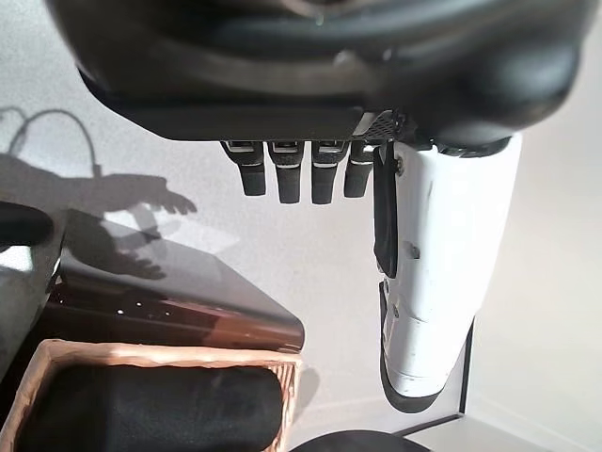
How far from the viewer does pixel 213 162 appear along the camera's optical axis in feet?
2.24

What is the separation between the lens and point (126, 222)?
57.5cm

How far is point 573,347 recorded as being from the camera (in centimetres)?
137.3

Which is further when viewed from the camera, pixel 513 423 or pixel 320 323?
pixel 513 423

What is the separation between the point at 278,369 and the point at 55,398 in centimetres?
21.8

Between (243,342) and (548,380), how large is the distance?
5.703ft

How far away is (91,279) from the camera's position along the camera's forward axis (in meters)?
0.24

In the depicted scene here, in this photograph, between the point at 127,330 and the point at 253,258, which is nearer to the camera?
the point at 127,330

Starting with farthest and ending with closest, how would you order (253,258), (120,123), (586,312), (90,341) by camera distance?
(586,312) > (253,258) > (120,123) > (90,341)

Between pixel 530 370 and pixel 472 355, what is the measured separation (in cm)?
30.9

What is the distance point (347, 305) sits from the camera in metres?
1.04

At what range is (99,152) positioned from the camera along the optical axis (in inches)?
21.09

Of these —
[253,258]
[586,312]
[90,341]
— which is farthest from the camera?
[586,312]

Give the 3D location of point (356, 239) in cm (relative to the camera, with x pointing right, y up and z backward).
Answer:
(16.0, -6.0, -104.8)

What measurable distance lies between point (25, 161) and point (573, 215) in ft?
6.42

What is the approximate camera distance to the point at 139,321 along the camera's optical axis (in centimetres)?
26.5

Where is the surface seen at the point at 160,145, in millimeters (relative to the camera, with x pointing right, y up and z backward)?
(-296, 152, -604)

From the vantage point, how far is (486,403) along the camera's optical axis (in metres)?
1.65

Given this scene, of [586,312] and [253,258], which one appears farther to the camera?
[586,312]

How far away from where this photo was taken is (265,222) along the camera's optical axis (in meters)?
0.79

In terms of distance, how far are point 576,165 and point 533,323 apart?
2.633 ft

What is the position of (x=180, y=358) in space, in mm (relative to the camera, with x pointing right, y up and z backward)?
(-120, -126, -284)

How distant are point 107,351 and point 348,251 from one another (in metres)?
0.84
